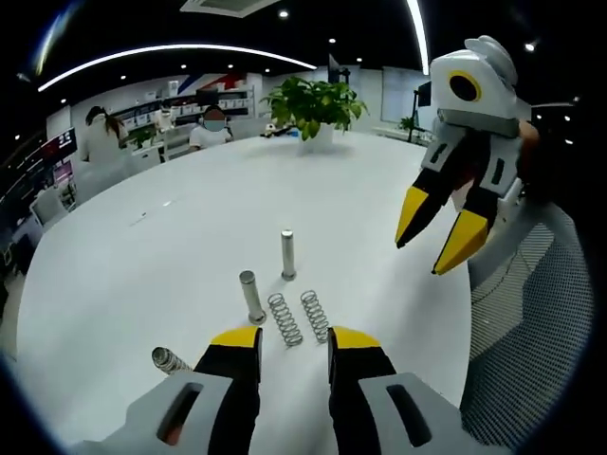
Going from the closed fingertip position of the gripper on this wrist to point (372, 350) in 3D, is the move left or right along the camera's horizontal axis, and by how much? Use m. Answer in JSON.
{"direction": "right", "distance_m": 0.031}

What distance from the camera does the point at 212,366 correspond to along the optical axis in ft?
0.198

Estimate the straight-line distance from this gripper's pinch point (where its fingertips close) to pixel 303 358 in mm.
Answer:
51

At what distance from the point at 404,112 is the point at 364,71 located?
167.5 cm

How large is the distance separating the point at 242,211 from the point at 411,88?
18.963ft

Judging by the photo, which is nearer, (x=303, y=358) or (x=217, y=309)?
(x=303, y=358)

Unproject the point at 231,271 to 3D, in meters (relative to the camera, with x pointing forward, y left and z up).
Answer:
(0.226, 0.081, -0.043)

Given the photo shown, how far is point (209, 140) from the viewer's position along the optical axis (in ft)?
5.473

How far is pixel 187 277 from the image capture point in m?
0.214

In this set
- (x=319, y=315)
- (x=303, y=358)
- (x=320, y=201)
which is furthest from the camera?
(x=320, y=201)

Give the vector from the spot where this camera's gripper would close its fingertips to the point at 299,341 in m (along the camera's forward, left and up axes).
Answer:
(0.040, 0.004, -0.033)

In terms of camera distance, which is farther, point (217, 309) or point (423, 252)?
point (423, 252)

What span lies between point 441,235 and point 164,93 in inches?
234.72

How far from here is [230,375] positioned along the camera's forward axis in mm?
59

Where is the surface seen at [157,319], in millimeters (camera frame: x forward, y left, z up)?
(159, 150, -89)

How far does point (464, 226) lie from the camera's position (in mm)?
96

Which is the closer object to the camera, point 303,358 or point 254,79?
point 303,358

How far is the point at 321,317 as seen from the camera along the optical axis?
0.578 feet

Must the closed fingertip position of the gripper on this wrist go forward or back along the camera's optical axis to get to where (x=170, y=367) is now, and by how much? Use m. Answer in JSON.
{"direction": "back", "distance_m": 0.031}

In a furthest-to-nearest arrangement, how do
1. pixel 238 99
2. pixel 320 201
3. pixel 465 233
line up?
pixel 238 99, pixel 320 201, pixel 465 233

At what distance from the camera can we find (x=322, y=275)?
223 mm

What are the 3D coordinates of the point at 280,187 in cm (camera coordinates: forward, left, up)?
(44.3, 4.4, 10.9)

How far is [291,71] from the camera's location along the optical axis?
16.293 ft

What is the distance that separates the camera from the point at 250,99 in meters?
5.164

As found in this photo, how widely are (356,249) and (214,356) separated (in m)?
0.225

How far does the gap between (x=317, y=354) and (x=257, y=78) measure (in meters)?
7.363

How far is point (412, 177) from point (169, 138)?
3060 millimetres
